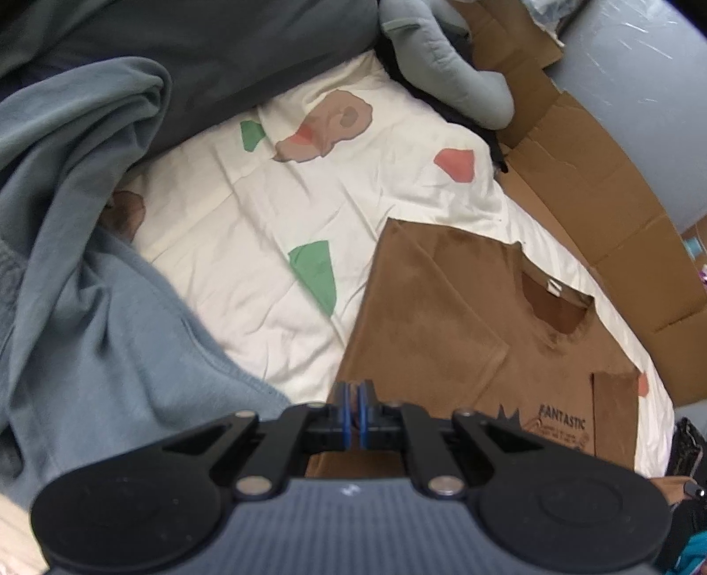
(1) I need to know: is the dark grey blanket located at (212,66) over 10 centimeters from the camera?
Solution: Yes.
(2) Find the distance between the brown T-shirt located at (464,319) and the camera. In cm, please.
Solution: Approx. 34.7 centimeters.
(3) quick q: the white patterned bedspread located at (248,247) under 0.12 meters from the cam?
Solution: No.
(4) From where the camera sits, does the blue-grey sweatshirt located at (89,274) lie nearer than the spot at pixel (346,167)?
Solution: Yes.
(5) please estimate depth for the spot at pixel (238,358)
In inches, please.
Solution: Approx. 10.5 inches.
